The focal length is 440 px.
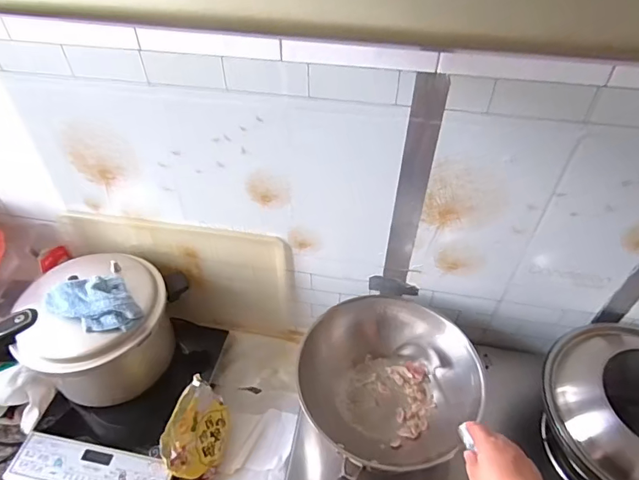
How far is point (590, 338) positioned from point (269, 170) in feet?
1.991

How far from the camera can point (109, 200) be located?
803 mm

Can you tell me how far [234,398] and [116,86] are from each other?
59.3 centimetres

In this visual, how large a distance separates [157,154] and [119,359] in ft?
1.114

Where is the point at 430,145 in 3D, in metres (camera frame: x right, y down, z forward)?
(0.153, -0.130, 0.617)

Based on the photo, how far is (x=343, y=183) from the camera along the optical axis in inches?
27.26

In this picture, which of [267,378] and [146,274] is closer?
[146,274]

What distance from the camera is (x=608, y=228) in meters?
0.646

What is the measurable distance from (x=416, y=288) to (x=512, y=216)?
8.51 inches

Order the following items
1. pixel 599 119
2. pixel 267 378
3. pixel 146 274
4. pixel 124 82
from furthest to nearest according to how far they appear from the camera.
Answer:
1. pixel 267 378
2. pixel 146 274
3. pixel 124 82
4. pixel 599 119

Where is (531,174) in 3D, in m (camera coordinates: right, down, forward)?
(0.292, -0.089, 0.613)

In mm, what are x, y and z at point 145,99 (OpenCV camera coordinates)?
(-252, -203, 647)

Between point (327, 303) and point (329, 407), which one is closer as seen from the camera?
point (329, 407)

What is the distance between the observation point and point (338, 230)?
75.6cm

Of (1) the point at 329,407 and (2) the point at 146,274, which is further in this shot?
(2) the point at 146,274

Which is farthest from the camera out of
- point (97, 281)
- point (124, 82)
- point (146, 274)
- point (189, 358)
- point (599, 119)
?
point (189, 358)

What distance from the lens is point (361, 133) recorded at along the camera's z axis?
2.068 feet

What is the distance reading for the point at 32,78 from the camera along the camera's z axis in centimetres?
65.1

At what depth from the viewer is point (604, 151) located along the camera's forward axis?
573 millimetres

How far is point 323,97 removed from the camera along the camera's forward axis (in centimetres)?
59.9

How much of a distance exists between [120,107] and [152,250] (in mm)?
305

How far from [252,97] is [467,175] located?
0.322 meters

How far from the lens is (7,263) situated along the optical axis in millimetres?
822
